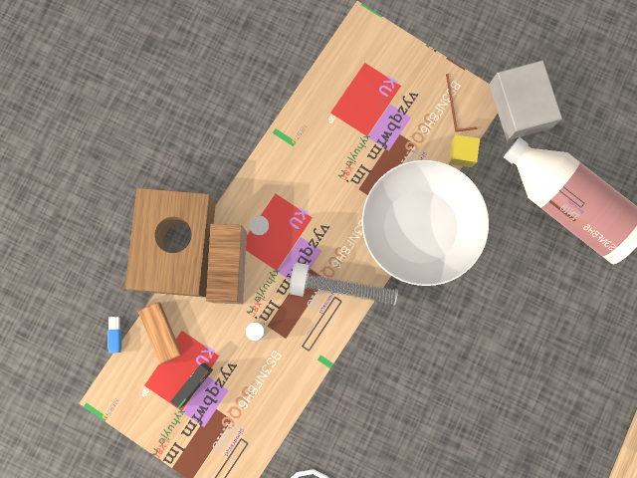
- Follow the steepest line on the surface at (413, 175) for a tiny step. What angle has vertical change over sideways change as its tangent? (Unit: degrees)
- Roughly 45 degrees
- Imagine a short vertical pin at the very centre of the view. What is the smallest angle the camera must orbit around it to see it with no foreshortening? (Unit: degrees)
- Roughly 83 degrees
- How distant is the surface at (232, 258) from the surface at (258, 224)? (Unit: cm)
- Roughly 8.0 centimetres
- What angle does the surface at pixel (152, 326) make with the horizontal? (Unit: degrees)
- Roughly 0 degrees
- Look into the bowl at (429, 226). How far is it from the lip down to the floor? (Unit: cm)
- Roughly 3.7 centimetres
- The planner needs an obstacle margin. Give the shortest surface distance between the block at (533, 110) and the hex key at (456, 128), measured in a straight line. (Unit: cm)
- Roughly 3.1 centimetres
